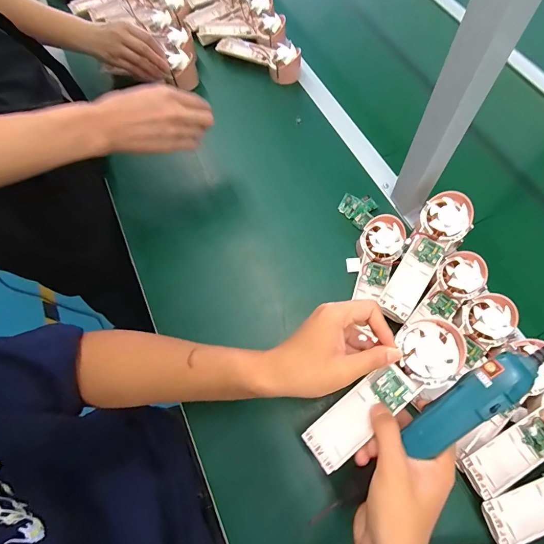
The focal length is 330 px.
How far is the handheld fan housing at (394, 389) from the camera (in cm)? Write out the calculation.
Edge pixels: (308, 446), (458, 329)
Physical size ~ 18.4 cm
Apparent size = sqrt((458 - 308)**2 + (446 - 329)**2) = 190 px
Depth = focal length * physical size / apparent size = 330 * 18.4 / 190 = 32.0 cm
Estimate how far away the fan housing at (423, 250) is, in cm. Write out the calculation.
Edge pixels: (465, 194), (382, 310)
Physical size ~ 19.0 cm
Apparent size = sqrt((465 - 382)**2 + (310 - 194)**2) = 143 px
Depth = focal length * physical size / apparent size = 330 * 19.0 / 143 = 43.8 cm
